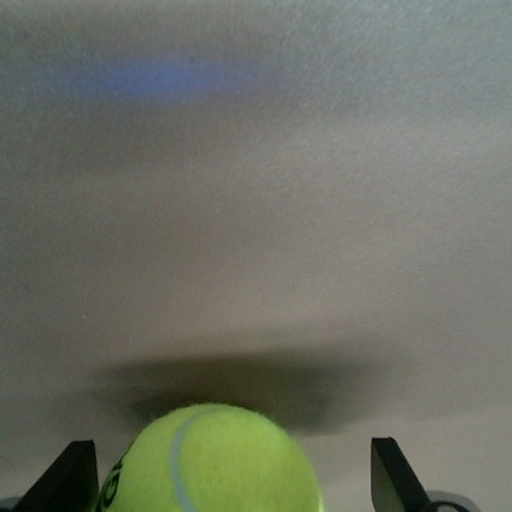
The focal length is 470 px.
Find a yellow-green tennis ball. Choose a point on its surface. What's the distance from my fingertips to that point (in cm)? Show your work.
Where the fingertips would meet: pixel (234, 448), depth ≈ 16.4 cm
Yellow-green tennis ball: pixel (212, 488), depth ≈ 11.3 cm
Ahead = object depth − fingertip depth = 11.3 − 16.4 = -5.1 cm
Right of the fingertips ≈ -0.2 cm
Down from the fingertips ≈ -0.9 cm
Distance = √(ahead² + right² + down²) = √((-5.1)² + (-0.2)² + (-0.9)²) = 5.2 cm
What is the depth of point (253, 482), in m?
0.118
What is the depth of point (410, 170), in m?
0.123
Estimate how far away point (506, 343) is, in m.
0.158
